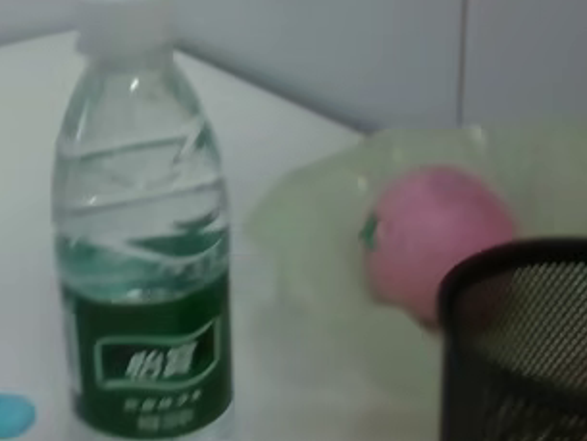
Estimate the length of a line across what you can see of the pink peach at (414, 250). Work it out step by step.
Actual size ≈ 6.5 cm
Endpoints: (374, 295), (479, 180)
Size in pixels = √((479 - 374)² + (295 - 180)²) = 156 px
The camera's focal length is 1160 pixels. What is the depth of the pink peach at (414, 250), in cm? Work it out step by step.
Distance from the camera = focal length · actual size / size in pixels = 1160 · 6.5 / 156 = 48.3 cm
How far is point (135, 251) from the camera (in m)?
0.368
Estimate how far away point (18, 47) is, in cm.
92.6
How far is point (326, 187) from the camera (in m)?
0.525
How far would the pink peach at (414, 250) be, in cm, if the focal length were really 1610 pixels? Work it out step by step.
Distance from the camera = focal length · actual size / size in pixels = 1610 · 6.5 / 156 = 67.1 cm
